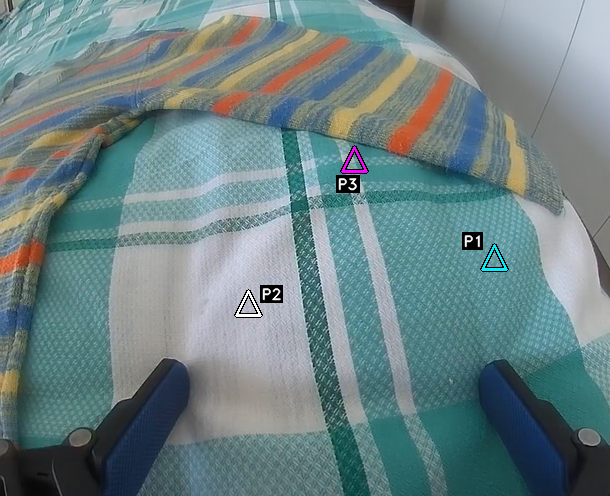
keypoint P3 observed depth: 5.7 inches.
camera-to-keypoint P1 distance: 4.7 inches.
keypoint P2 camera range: 4.1 inches.
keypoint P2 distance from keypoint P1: 3.7 inches.
